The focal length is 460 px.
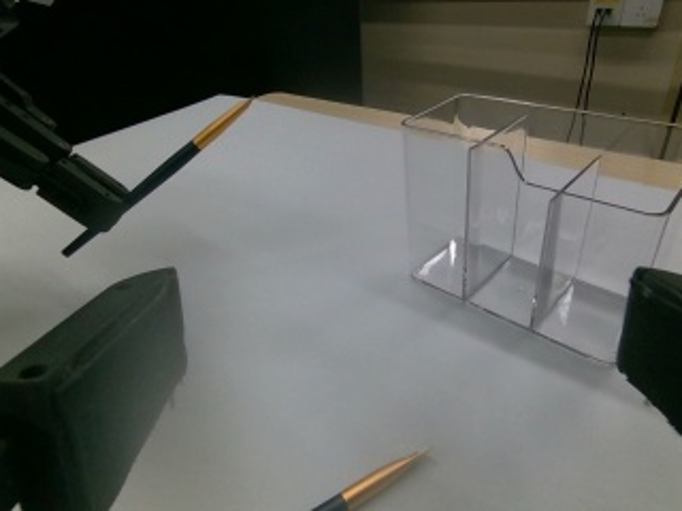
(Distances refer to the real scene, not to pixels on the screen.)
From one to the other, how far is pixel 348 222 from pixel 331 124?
231mm

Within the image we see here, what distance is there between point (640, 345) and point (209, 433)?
190mm

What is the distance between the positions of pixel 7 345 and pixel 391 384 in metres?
0.23

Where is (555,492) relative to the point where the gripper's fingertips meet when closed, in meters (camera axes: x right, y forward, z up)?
(0.070, 0.064, -0.086)

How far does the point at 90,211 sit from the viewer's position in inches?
10.18

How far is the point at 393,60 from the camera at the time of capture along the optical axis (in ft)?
5.80

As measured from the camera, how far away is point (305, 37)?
1377 millimetres

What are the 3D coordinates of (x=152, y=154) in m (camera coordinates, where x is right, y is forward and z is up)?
(-0.216, 0.537, 0.116)

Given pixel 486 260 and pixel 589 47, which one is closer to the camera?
pixel 486 260

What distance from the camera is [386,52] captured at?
1.77 meters

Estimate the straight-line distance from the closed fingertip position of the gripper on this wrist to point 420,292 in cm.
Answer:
17.6

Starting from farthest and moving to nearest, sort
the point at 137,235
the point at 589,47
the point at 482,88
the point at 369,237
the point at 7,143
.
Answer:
the point at 482,88 → the point at 589,47 → the point at 137,235 → the point at 369,237 → the point at 7,143

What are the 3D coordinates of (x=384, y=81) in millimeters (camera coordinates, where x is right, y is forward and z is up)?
(178, 1848, 699)

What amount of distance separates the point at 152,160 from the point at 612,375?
484 millimetres

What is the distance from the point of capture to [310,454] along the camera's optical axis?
20.2cm

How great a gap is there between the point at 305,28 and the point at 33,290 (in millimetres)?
1252

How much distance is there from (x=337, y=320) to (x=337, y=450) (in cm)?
8.4

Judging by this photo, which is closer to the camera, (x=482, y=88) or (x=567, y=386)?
(x=567, y=386)

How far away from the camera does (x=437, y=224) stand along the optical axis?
0.840ft

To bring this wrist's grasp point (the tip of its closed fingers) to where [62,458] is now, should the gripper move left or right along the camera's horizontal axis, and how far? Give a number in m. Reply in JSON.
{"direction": "left", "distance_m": 0.047}

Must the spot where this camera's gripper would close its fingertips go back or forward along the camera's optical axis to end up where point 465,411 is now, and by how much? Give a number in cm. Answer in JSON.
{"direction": "forward", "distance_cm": 9.8}

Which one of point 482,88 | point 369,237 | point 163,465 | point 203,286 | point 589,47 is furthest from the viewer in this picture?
point 482,88

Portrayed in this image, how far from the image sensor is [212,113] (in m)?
0.64

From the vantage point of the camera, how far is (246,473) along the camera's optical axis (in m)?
0.20

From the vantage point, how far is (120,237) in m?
0.38

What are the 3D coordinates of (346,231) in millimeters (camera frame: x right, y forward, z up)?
(5, 352, 19)

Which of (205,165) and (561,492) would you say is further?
(205,165)
